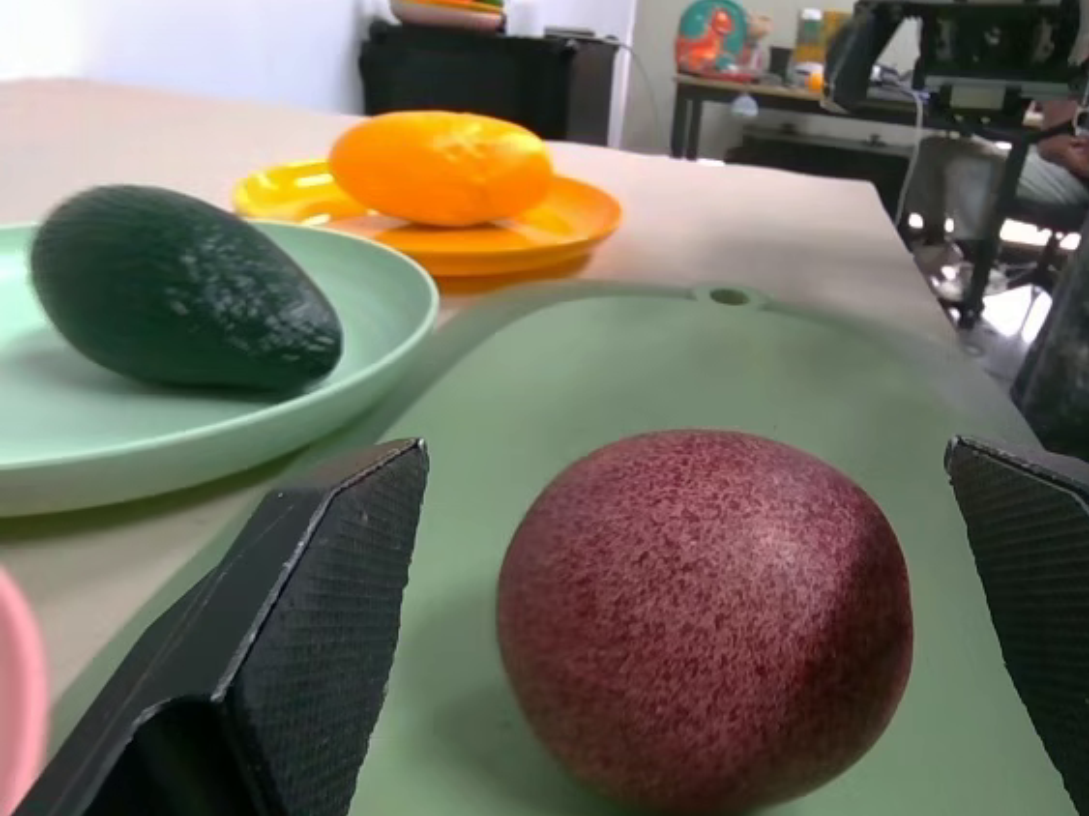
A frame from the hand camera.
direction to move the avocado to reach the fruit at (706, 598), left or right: right
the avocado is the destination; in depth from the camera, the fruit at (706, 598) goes farther
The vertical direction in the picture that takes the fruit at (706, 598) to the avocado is up.
